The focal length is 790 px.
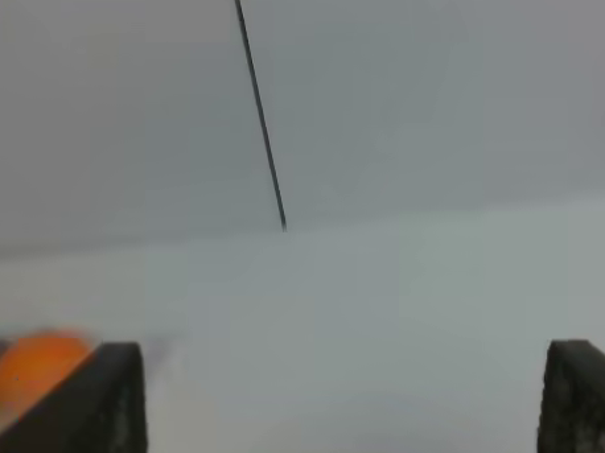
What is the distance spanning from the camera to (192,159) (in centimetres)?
74.7

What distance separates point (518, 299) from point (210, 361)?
0.817 ft

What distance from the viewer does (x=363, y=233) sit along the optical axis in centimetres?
74.5

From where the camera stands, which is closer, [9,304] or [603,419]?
[603,419]

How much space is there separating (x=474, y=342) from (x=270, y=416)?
0.534ft

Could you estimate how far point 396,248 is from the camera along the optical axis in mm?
718

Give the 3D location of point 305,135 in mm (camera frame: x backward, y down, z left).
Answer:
(-721, -83, -3)

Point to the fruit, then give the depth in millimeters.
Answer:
(31, 369), 590 millimeters

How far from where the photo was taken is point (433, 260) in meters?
0.696

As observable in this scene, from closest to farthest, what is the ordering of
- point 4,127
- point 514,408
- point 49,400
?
point 49,400 → point 514,408 → point 4,127

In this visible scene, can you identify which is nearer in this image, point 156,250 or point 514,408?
point 514,408

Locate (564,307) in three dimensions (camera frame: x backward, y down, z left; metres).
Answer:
(-0.622, 0.062, -0.204)

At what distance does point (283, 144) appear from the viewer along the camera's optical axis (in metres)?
0.728

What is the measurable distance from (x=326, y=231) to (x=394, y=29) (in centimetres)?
20.3

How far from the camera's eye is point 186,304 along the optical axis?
699mm

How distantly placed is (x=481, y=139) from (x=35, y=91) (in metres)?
0.402

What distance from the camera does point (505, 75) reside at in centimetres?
67.4

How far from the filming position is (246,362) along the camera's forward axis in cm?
62.5
